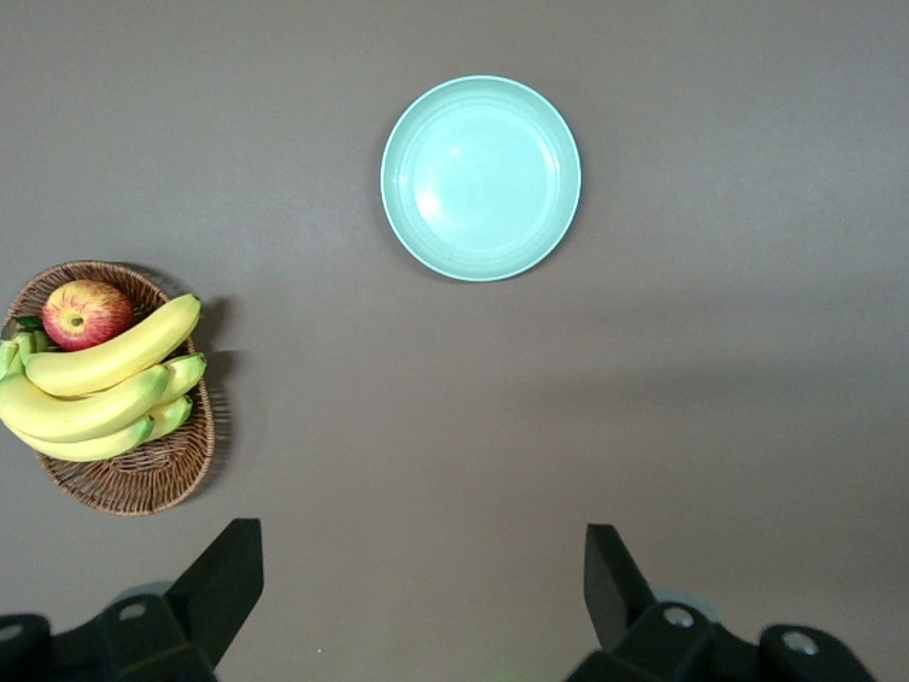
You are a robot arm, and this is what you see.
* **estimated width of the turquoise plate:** 7.8 inches.
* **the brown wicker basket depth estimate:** 24.3 inches.
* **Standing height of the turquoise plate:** 0.8 inches.
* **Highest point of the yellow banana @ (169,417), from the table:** 2.4 inches.
